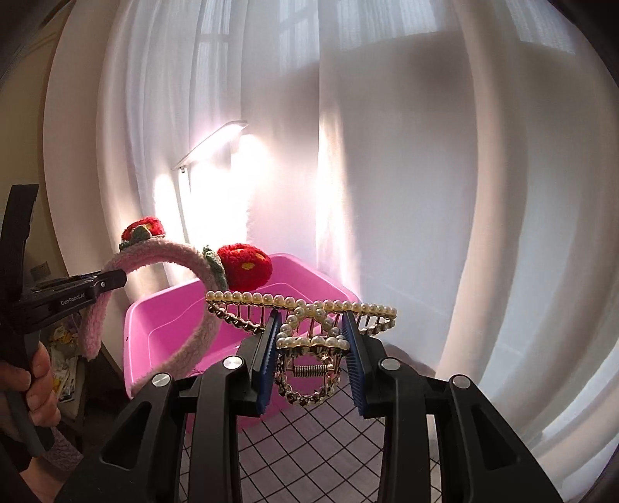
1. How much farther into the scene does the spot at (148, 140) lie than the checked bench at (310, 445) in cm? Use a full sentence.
The spot at (148, 140) is more remote from the camera than the checked bench at (310, 445) by 15.6 centimeters.
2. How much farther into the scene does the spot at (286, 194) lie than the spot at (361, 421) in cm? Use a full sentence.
The spot at (286, 194) is more remote from the camera than the spot at (361, 421) by 15.4 centimeters.
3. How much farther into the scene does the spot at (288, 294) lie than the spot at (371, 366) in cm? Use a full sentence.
The spot at (288, 294) is more remote from the camera than the spot at (371, 366) by 42.5 centimeters.
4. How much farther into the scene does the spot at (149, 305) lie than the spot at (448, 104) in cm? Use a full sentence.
The spot at (149, 305) is more remote from the camera than the spot at (448, 104) by 17.8 centimeters.
